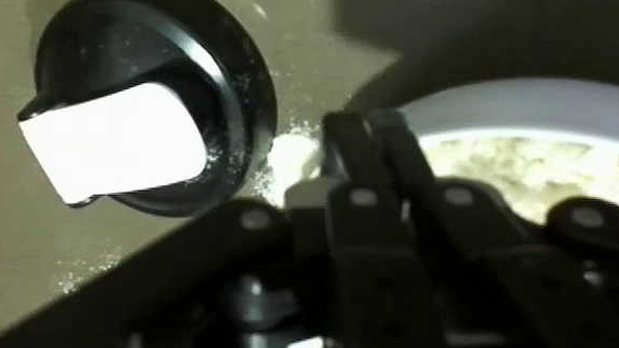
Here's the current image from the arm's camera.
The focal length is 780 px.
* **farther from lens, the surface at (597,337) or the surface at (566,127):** surface at (566,127)
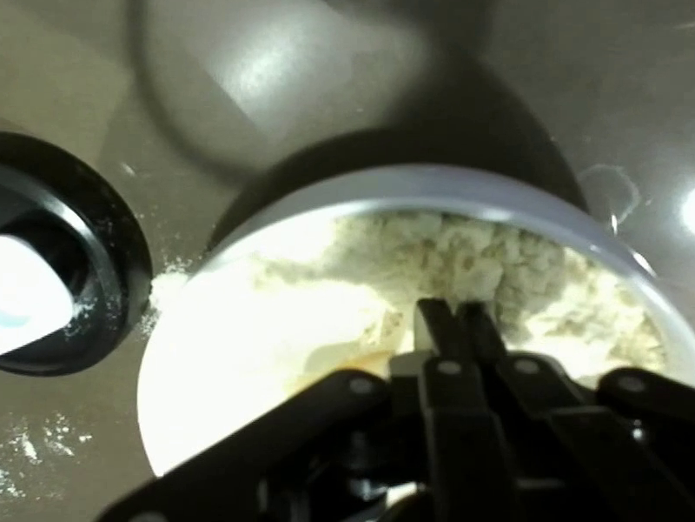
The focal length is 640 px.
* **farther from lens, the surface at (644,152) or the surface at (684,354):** surface at (644,152)
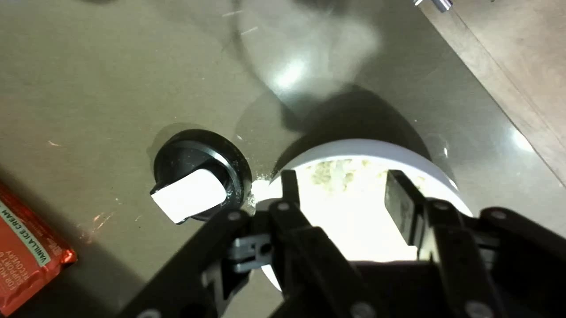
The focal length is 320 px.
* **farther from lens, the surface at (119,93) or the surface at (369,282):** surface at (119,93)
